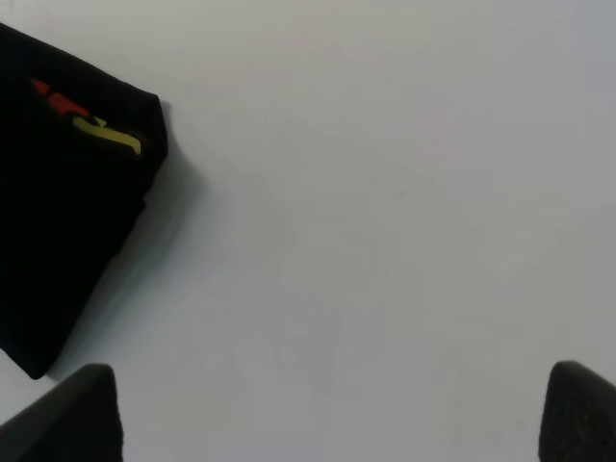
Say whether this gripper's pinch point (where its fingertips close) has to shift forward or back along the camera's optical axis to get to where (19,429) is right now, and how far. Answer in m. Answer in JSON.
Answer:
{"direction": "back", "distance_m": 0.030}

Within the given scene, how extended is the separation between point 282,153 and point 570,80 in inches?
6.45

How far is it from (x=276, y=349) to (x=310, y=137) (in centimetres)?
12.2

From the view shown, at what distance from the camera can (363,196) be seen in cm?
32.6

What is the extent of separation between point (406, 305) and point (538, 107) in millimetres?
131

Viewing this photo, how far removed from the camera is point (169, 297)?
0.331 metres

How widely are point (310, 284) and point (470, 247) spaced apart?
89mm

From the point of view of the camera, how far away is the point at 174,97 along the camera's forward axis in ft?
1.141

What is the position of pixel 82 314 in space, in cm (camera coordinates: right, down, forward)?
(-12.8, 4.5, 33.4)

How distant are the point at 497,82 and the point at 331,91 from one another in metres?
0.092

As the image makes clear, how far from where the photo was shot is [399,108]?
33.1 centimetres

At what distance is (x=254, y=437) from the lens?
0.316m

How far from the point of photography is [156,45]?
1.160 ft

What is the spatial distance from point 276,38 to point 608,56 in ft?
0.610

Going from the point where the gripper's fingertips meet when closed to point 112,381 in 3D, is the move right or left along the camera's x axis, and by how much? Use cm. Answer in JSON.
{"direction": "left", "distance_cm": 4.3}

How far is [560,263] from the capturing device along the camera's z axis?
0.310 m

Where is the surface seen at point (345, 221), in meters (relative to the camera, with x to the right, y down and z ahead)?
(0.022, -0.008, 0.326)

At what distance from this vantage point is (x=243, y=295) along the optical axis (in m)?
0.327

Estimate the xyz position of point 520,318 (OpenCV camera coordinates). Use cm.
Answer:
(11.3, 4.3, 30.9)

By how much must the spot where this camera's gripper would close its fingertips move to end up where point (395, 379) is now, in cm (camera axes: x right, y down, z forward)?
(4.3, 4.6, 19.2)

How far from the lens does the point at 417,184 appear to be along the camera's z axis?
32.4 cm

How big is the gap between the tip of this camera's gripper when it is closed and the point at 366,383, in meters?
0.201
